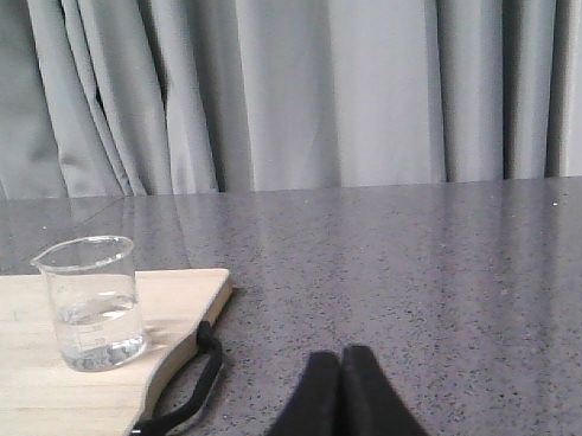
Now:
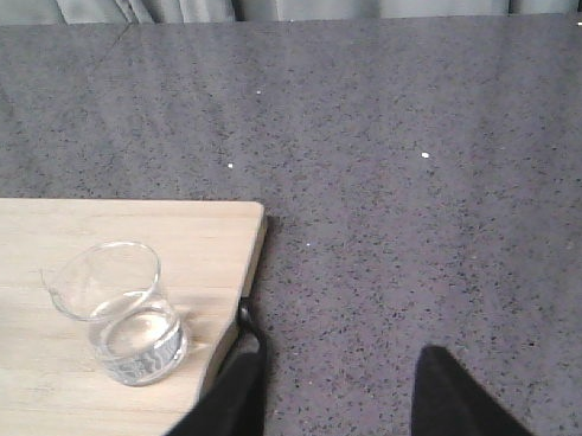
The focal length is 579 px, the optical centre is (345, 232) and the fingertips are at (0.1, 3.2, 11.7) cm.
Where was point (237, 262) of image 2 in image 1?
[201, 300]
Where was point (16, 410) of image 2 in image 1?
out of view
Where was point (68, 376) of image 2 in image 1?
[27, 369]
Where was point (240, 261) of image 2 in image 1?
[203, 299]
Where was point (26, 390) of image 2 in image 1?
out of view
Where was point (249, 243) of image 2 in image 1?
[214, 289]
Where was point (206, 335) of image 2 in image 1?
[166, 340]
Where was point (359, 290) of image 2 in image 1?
[314, 324]
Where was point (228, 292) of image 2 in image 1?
[190, 315]
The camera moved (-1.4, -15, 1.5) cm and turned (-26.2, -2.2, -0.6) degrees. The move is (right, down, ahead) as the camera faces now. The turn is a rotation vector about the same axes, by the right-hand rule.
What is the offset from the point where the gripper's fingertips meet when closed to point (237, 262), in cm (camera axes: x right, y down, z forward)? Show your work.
Same point in image 1: (201, 300)
Lens distortion: small
Without the rotation = (201, 300) rotated by (26.2, 2.2, 0.6) degrees = (218, 26)
Parallax in y = 26 − 262 = -236 px
Pixels from centre = 26 − 232 = -206 px
Depth = (focal length × move down − pixels from centre × move ahead) ÷ parallax = (579 × (-15) − (-206) × 1.5) ÷ (-236) = (-8685 − (-309)) ÷ (-236) = -8376 ÷ (-236) = 35.5 cm
Right of the camera = (x − centre x) × depth ÷ focal length = (237 − 345) × 35.5 ÷ 579 = -6.6 cm
Down from the camera = (y − centre y) × depth ÷ focal length = (262 − 232) × 35.5 ÷ 579 = 1.8 cm
Offset = (right, down, depth) − fingertips = (-6.6, 1.8, 35.5) − (0.1, 3.2, 11.7) = (-6.7, -1.4, 23.8) cm
Between the fingers? no
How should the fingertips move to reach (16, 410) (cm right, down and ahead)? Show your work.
Same point in image 1: out of view, so can't triangulate
Depth by eye ≈ 29.2 cm
Right of the camera ≈ -16.4 cm
Down from the camera ≈ 8.9 cm
Offset = (right, down, depth) − fingertips = (-16.4, 8.9, 29.2) − (0.1, 3.2, 11.7) = (-16.5, 5.7, 17.5) cm
Between the fingers? no
